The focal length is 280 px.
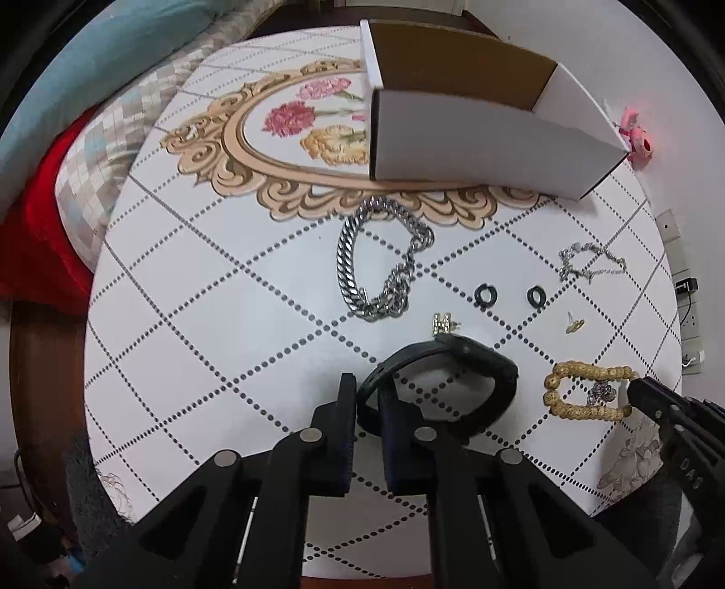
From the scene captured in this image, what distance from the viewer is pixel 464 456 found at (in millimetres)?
62

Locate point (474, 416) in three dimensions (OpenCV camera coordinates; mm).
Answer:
(57, 57, 131)

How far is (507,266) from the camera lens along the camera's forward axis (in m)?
0.153

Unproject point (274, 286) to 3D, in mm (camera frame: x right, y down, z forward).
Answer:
(-50, -12, 148)

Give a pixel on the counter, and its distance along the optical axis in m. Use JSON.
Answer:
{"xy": [181, 317], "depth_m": 0.143}

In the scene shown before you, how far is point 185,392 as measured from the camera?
0.133 m

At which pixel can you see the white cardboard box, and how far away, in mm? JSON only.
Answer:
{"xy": [490, 136], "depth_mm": 121}

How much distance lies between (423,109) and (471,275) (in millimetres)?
95

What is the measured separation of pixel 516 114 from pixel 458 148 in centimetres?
4.2

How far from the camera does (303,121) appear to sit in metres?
0.178

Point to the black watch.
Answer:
(471,367)

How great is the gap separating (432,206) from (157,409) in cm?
21.6

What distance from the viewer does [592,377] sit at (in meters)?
0.136

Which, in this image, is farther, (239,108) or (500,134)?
(239,108)

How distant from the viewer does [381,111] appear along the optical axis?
0.360 feet

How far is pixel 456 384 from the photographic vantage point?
13.8 cm

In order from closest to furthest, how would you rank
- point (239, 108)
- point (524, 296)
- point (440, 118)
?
point (440, 118) < point (524, 296) < point (239, 108)

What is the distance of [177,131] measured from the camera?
18.1cm

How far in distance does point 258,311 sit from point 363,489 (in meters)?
0.112

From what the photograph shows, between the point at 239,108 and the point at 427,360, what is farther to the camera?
the point at 239,108
